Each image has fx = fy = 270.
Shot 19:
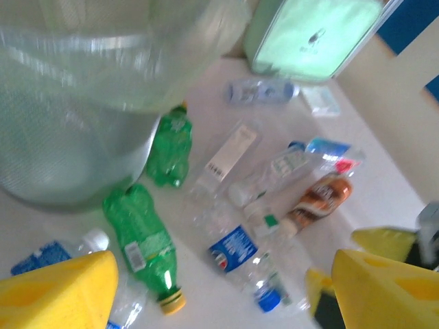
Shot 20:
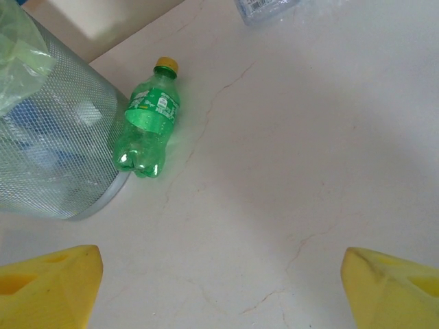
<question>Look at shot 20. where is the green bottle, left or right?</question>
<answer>left</answer>
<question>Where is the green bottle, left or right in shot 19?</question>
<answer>left</answer>
